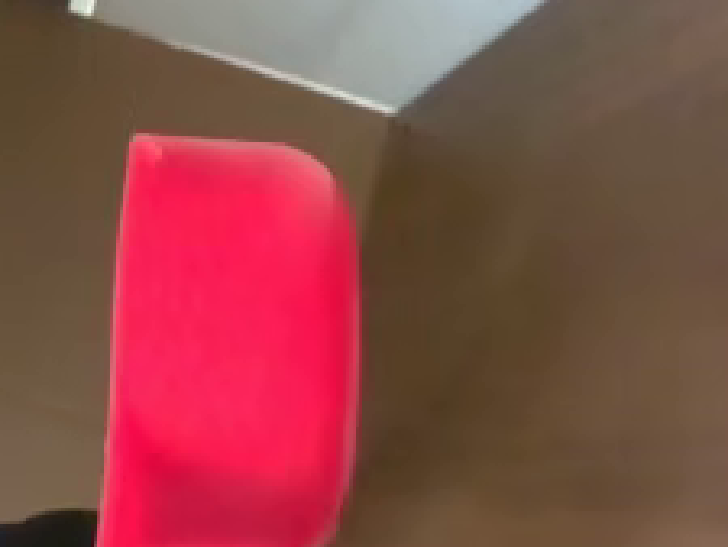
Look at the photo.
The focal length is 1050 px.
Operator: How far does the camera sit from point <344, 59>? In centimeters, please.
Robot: 112.0 centimeters
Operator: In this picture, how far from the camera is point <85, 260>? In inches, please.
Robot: 42.6 inches
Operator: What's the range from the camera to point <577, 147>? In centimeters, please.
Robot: 80.3 centimeters
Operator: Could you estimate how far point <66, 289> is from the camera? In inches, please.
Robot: 42.2 inches
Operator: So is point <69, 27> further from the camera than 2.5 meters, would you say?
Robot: No
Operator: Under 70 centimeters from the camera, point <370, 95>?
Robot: No
